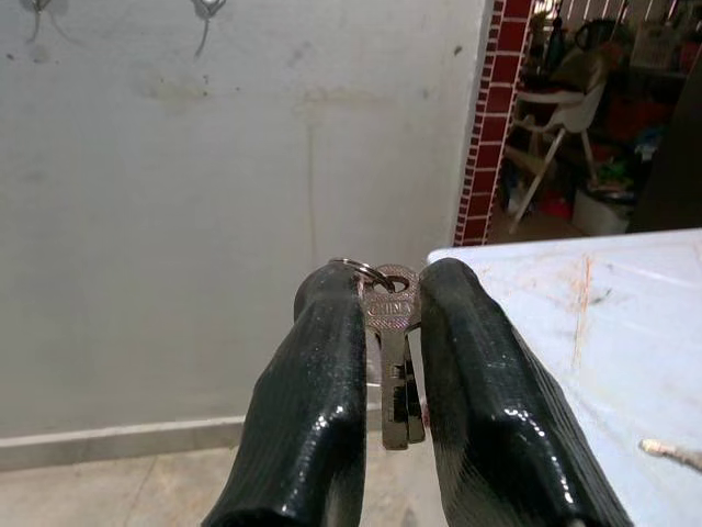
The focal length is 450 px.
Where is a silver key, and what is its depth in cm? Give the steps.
Position in the image: (391, 312)
Endpoints: (388, 265), (400, 447)
Size in pixels = √((400 - 388)² + (447 - 265)²) = 182 px
Real size ≈ 4.0 cm
Depth = focal length × real size / size in pixels = 450 × 4.0 / 182 = 9.9 cm
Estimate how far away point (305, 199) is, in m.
0.85
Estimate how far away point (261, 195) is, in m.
0.84
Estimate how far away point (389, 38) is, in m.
0.75
